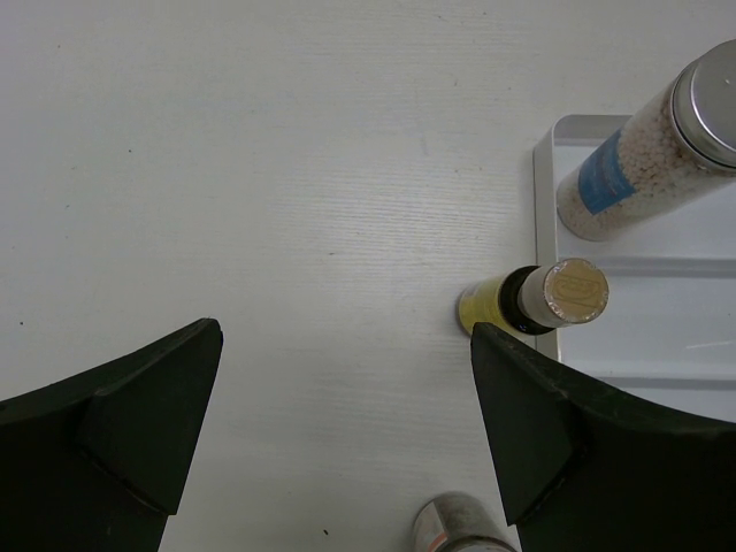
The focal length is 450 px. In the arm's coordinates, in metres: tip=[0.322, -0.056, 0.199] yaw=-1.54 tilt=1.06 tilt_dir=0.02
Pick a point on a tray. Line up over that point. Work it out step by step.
Tray: pixel (660, 344)
Spot straight below the gripper: (350, 346)
Gap right in the image ≈ 0.226 m
Gap up in the image ≈ 0.001 m
Image right, in the arm's axes = (cos(yaw), sin(yaw)) = (cos(-1.54), sin(-1.54)) = (0.031, -1.000)
Image up, in the arm's axes = (-sin(yaw), cos(yaw)) = (1.000, 0.031)
Move = gap right × image right + gap up × image up = 0.226 × (0.031, -1.000) + 0.001 × (1.000, 0.031) = (0.008, -0.226) m
New position = tip + move = (0.322, -0.056) + (0.008, -0.226) = (0.330, -0.282) m
Length of the move = √(0.008² + (-0.226)²) = 0.226 m
Lined up already (within 0.02 m)? 0.226 ≥ 0.02, so no
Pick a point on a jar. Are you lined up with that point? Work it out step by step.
Jar: pixel (671, 155)
Spot straight below the gripper: (350, 346)
Gap right in the image ≈ 0.157 m
Gap up in the image ≈ 0.088 m
Image right, in the arm's axes = (cos(yaw), sin(yaw)) = (cos(-1.54), sin(-1.54)) = (0.031, -1.000)
Image up, in the arm's axes = (-sin(yaw), cos(yaw)) = (1.000, 0.031)
Move = gap right × image right + gap up × image up = 0.157 × (0.031, -1.000) + 0.088 × (1.000, 0.031) = (0.093, -0.154) m
New position = tip + move = (0.322, -0.056) + (0.093, -0.154) = (0.415, -0.210) m
Length of the move = √(0.093² + (-0.154)²) = 0.180 m
Lined up (within 0.02 m)? 0.180 ≥ 0.02, so no
